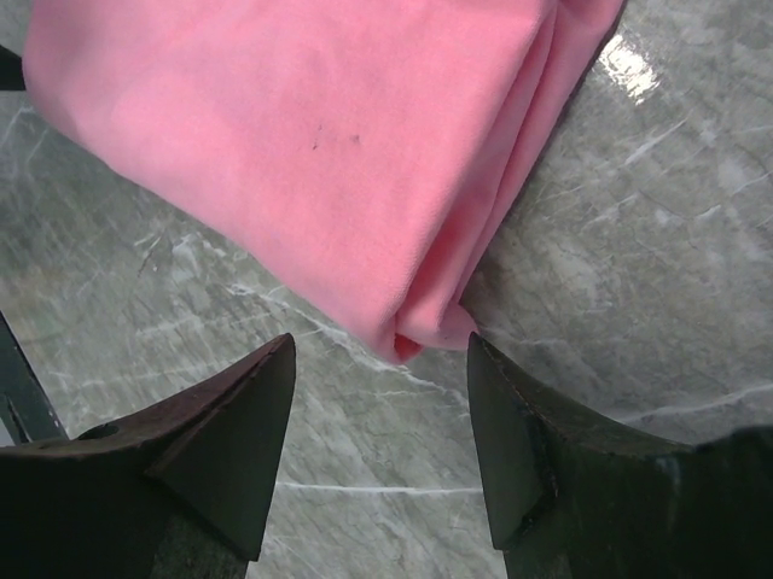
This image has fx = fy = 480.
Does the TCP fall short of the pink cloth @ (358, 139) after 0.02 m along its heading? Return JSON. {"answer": true}
